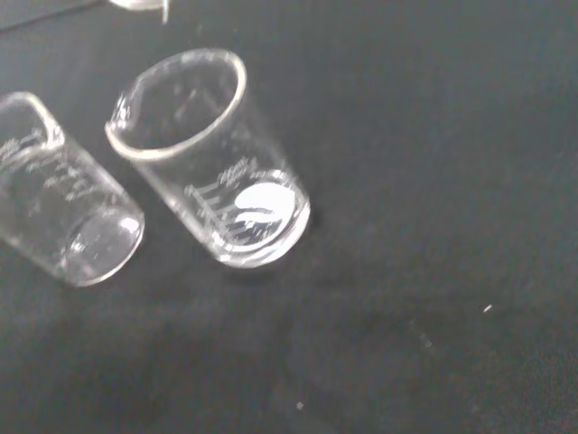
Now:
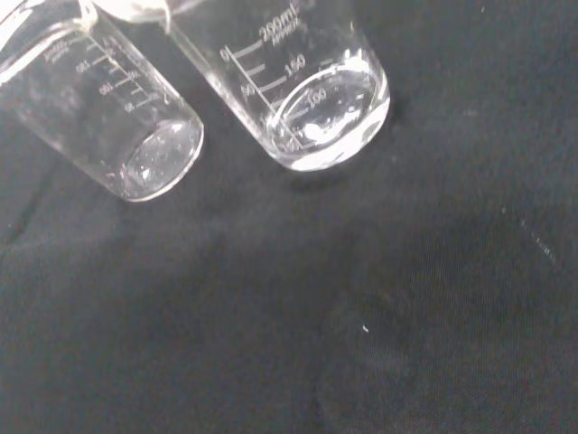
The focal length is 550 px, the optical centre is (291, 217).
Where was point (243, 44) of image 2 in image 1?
[204, 183]
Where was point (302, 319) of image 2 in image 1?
[247, 399]
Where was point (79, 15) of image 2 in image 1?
[49, 139]
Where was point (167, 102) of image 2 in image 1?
[114, 200]
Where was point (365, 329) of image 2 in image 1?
[299, 405]
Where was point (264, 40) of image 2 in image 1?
[221, 180]
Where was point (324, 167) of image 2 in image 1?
[257, 265]
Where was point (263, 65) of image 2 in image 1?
[218, 197]
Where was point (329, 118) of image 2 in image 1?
[264, 231]
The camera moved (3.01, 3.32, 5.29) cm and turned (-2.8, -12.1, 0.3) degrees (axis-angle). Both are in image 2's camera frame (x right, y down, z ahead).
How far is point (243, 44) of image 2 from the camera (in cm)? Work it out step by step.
Same point in image 1: (204, 183)
Lens distortion: small
Without the rotation = (204, 183) rotated by (2.8, 12.1, -0.3) degrees = (321, 156)
Disparity in y = 156 - 44 = 112 px
Pixels from centre = 156 - 217 = -61 px
Depth = (focal length * move down - pixels from centre * move ahead) / disparity = (550 * 3.32 - (-61) * 5.29) / 112 = (1826 - (-322.69)) / 112 = 2148.69 / 112 = 19.2 cm
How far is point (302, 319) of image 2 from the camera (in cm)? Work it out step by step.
Same point in image 1: (247, 399)
Lens distortion: small
Without the rotation = (247, 399) rotated by (2.8, 12.1, -0.3) degrees = (364, 370)
Disparity in x = 364 - 302 = 62 px
Pixels from centre = 364 - 291 = 73 px
Depth = (focal length * move right - pixels from centre * move ahead) / disparity = (550 * 3.01 - 73 * 5.29) / 62 = (1655.5 - 386.17) / 62 = 1269.33 / 62 = 20.5 cm
